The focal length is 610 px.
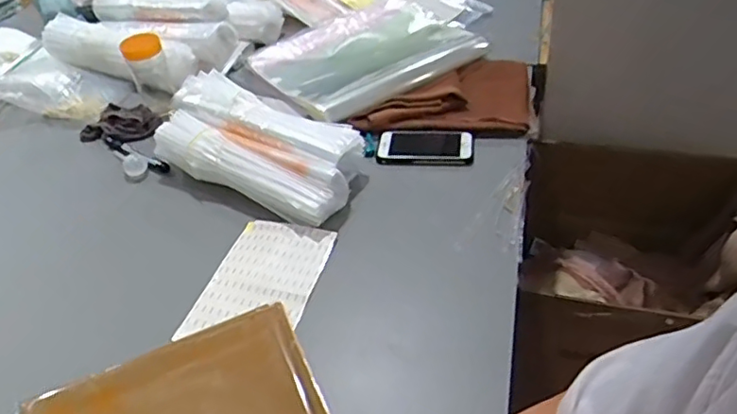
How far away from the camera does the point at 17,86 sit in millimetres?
1036

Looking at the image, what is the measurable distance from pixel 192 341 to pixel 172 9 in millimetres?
693

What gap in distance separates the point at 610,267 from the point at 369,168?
485mm

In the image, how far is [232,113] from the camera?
2.872ft

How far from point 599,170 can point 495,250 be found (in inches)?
16.89

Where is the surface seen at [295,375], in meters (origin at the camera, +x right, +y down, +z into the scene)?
(-0.075, 0.173, 0.625)

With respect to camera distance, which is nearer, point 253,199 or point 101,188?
point 253,199

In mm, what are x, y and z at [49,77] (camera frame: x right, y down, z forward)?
(-543, -220, 1039)

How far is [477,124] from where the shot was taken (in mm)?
908

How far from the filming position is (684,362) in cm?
30.4

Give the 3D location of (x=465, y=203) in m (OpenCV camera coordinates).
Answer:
(0.125, -0.004, 0.788)

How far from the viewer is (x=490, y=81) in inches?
37.94

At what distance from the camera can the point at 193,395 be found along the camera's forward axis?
61.9 centimetres

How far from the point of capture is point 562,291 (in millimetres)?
1070

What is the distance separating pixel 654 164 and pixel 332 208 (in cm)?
56.9

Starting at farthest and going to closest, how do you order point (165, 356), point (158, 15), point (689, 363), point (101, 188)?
point (158, 15), point (101, 188), point (165, 356), point (689, 363)

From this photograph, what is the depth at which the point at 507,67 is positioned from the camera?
3.240ft

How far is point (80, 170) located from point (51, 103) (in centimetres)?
17.0

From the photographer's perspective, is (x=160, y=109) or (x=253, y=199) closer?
(x=253, y=199)

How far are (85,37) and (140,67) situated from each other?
185mm

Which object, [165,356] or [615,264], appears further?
[615,264]

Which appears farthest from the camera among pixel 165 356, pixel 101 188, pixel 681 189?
pixel 681 189

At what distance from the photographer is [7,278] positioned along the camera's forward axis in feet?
2.95
